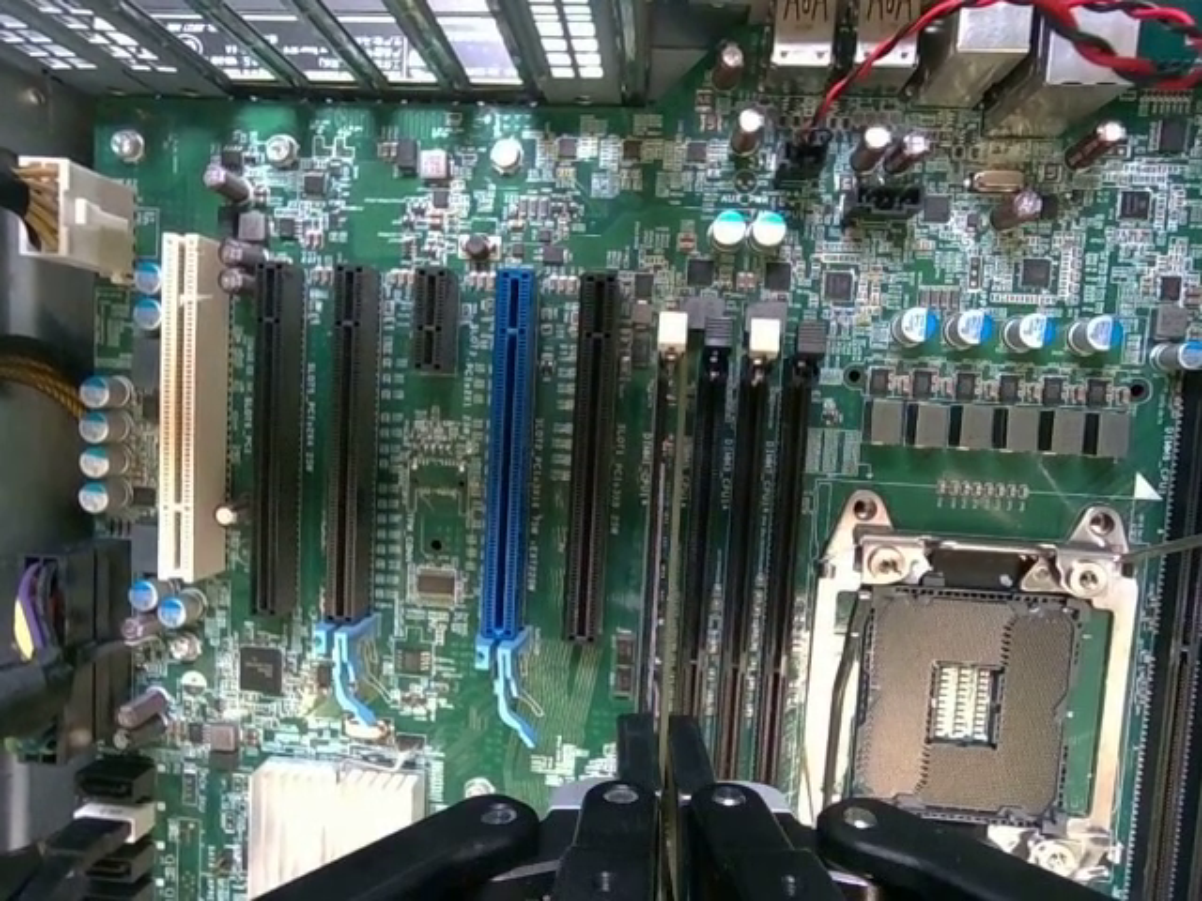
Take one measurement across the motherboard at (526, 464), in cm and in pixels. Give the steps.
Real size ≈ 27.1 cm
Edges: (89, 465), (1174, 463)
Size in pixels = √((1174 − 89)² + (465 − 463)²) = 1085 px
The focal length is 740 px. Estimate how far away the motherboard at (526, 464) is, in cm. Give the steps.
Depth = focal length × real size / size in pixels = 740 × 27.1 / 1085 = 18.5 cm
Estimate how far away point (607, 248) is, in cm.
18.4
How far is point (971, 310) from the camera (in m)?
0.170
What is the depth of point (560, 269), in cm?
18.6
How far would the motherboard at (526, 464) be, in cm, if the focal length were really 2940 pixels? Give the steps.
Depth = focal length × real size / size in pixels = 2940 × 27.1 / 1085 = 73.4 cm
